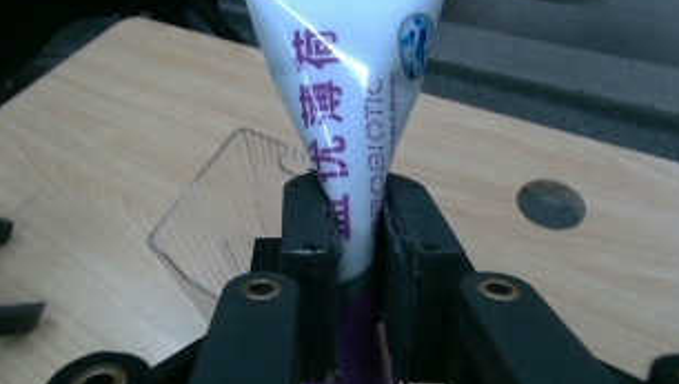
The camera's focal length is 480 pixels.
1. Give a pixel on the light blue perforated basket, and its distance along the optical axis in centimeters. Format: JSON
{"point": null, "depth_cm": null}
2. Pick the farther one: pixel (349, 302) or pixel (540, 16). Format: JSON
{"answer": "pixel (540, 16)"}
3. From where this photo was taken, how far away is the tube seen at (342, 92) (centimeters)? Format: JSON
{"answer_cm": 8.4}
